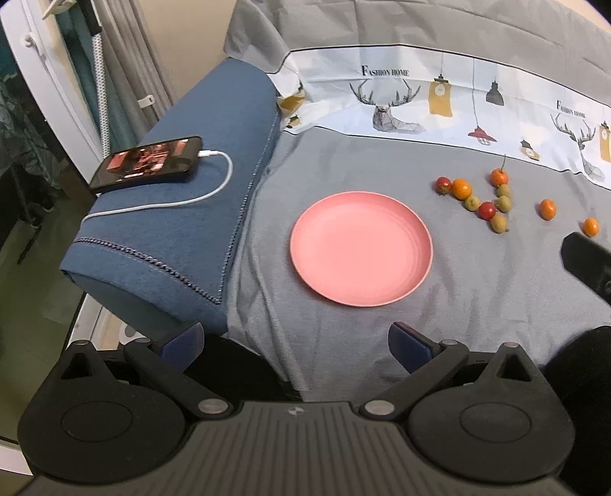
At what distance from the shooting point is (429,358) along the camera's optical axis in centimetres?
9.6

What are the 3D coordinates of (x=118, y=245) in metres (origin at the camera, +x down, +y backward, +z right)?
(-0.010, -0.252, -0.186)

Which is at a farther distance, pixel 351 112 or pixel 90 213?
pixel 351 112

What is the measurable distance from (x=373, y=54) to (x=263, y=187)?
0.455 metres

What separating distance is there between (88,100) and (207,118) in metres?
0.599

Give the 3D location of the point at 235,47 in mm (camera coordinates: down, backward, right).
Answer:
(-539, -581, -162)

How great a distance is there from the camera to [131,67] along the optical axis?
579 mm

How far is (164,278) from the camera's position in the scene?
25.9 centimetres

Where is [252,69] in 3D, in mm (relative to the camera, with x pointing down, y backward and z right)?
(-425, -544, -105)

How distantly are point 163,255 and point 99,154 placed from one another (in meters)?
0.922

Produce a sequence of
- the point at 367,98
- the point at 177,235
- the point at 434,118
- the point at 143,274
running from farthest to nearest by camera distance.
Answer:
the point at 367,98, the point at 434,118, the point at 177,235, the point at 143,274

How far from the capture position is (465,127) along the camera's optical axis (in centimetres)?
55.0

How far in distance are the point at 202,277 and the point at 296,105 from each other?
1.722ft

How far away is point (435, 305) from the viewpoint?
1.102 ft

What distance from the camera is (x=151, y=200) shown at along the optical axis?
0.289m

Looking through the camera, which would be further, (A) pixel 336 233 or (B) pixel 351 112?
(B) pixel 351 112

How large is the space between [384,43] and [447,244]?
0.513m

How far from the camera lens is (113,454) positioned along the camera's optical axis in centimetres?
3.7

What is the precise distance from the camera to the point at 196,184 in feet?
1.043

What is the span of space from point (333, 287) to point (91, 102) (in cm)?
88.5

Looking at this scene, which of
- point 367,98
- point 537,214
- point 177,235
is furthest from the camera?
point 367,98

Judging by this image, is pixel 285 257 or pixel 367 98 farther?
pixel 367 98

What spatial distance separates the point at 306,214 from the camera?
16.47 inches
